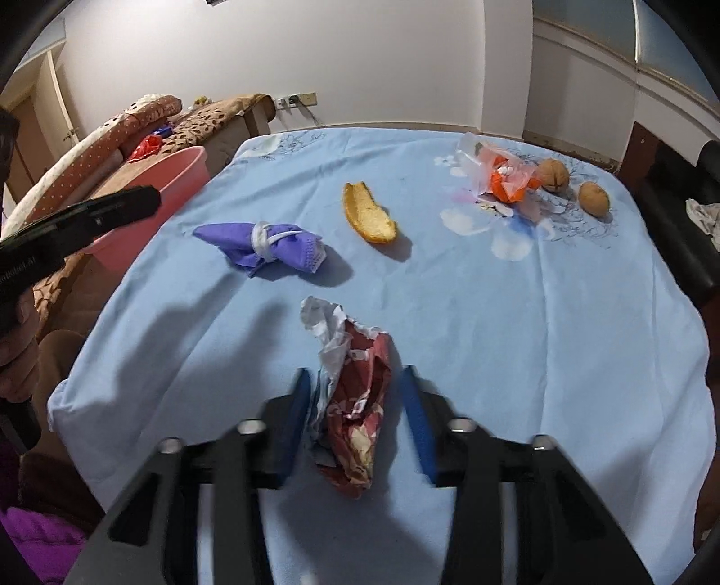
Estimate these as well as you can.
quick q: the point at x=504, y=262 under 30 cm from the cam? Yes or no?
yes
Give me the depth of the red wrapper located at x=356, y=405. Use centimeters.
10.4 cm
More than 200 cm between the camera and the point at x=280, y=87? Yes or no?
no
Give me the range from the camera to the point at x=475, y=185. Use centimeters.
20.9 cm
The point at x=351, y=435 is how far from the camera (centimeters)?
10.0 cm
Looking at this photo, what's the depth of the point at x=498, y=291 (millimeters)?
152 mm
